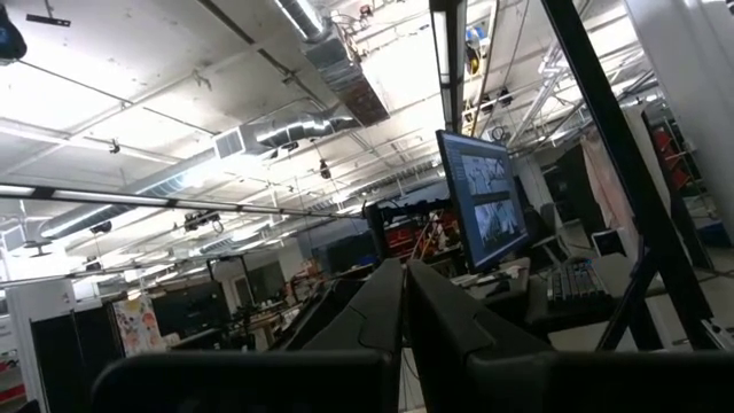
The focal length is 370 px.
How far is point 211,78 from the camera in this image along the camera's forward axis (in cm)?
316.4

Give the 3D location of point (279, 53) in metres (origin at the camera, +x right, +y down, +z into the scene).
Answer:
(-0.778, -1.337, 3.158)

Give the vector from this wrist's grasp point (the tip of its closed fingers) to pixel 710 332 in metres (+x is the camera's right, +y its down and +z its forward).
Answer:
(0.525, 0.173, 0.469)

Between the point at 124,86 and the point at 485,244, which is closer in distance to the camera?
the point at 485,244

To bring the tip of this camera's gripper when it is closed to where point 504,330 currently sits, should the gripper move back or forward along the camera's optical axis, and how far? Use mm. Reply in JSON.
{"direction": "back", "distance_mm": 46}

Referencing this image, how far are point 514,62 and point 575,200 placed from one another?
5.990 feet

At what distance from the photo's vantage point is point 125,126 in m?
3.363

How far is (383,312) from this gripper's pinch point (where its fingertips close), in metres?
0.039

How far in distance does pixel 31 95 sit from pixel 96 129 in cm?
55.2

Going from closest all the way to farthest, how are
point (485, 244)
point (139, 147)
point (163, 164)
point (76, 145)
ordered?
point (485, 244)
point (76, 145)
point (139, 147)
point (163, 164)

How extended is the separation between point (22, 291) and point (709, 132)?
24.241ft

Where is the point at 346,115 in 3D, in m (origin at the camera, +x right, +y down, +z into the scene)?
(-0.250, -1.012, 3.974)

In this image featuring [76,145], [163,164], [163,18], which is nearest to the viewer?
[163,18]

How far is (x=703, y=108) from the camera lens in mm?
3404

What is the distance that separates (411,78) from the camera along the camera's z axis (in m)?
3.992

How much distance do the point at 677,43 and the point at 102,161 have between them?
18.613ft

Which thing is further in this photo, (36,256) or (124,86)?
(36,256)

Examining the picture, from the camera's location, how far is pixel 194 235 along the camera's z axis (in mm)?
5156

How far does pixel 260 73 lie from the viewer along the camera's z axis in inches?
130.44

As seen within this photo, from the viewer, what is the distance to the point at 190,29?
265.2cm

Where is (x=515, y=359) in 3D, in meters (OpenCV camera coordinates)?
(0.018, 0.019, 0.046)

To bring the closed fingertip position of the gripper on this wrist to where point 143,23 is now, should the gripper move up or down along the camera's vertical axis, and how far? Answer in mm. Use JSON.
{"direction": "up", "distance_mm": 1282}

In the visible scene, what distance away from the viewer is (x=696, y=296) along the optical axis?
593mm

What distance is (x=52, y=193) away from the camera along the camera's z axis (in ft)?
9.991

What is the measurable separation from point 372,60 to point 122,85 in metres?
2.118

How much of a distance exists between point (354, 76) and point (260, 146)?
1.328 metres

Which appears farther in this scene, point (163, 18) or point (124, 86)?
point (124, 86)
